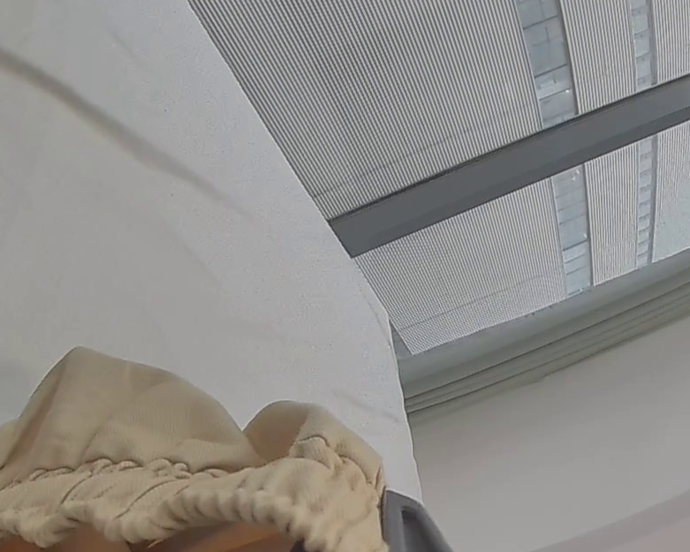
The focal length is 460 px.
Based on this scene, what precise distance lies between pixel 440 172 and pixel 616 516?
5.349ft

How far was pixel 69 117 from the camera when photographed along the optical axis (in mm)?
432

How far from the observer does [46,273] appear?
13.81 inches

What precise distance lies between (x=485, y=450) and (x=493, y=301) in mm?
735

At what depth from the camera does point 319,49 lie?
119.2cm

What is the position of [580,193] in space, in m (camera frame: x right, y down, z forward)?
(0.864, -0.300, 1.550)

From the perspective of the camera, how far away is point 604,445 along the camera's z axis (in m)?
1.821

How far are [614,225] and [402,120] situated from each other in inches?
39.54

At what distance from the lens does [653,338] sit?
1970mm

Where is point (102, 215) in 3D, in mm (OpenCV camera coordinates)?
(-254, -61, 444)

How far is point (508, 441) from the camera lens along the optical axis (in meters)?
2.016

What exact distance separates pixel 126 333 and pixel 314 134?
3.547 feet

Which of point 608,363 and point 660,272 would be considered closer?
point 660,272

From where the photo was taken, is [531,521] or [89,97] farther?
[531,521]

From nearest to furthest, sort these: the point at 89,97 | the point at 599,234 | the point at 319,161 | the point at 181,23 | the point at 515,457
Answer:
the point at 89,97 < the point at 181,23 < the point at 319,161 < the point at 599,234 < the point at 515,457

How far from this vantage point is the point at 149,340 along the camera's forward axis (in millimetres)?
453

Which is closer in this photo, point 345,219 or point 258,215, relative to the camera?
point 258,215

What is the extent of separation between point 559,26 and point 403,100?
543 mm

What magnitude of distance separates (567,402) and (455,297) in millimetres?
811

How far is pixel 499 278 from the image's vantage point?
1.796 metres

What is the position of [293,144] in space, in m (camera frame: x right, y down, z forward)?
(-0.162, -0.411, 1.394)

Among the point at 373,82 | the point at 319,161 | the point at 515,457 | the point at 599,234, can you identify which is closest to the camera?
the point at 373,82

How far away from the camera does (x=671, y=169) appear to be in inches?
60.05
